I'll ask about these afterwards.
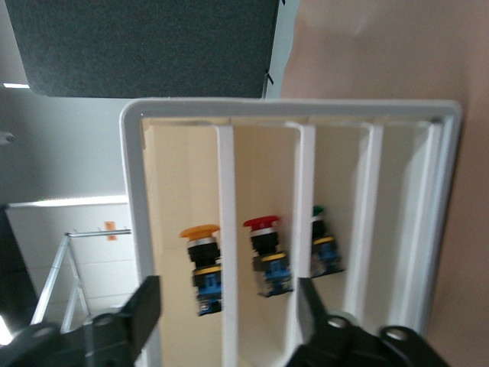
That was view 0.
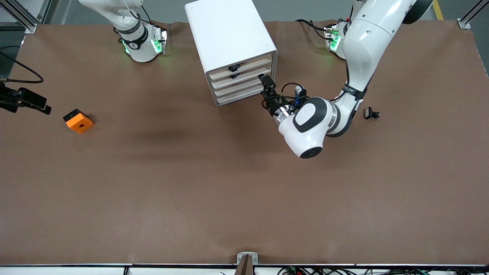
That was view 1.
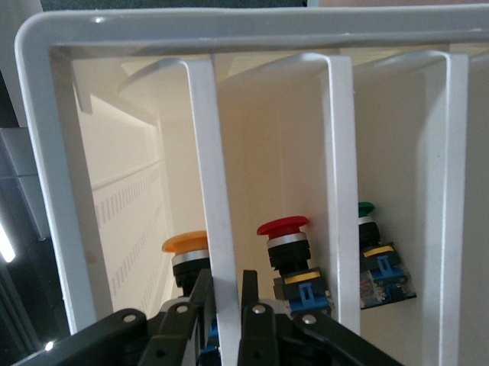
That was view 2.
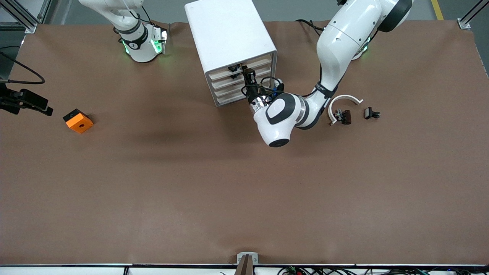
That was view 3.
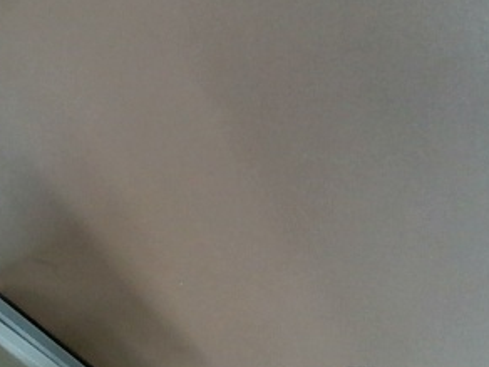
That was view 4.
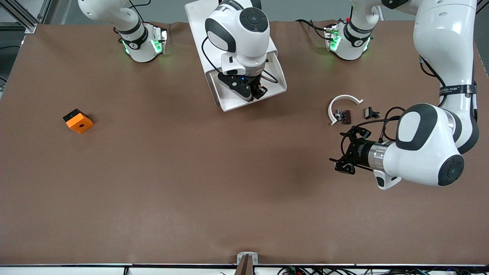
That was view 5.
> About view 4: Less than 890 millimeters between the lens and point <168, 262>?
yep
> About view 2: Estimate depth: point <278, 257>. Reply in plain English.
202 millimeters, roughly.
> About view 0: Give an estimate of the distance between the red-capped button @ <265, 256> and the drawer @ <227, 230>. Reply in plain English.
Somewhere around 74 millimeters.
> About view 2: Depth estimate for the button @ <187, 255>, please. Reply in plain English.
Around 181 millimeters.
